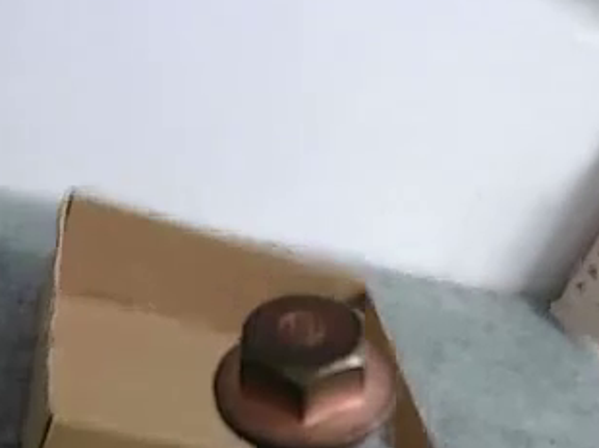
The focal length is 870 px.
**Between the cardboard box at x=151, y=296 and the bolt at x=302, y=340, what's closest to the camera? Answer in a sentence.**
The bolt is closer to the camera.

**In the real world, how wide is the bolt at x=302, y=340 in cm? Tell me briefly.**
1.4 centimeters

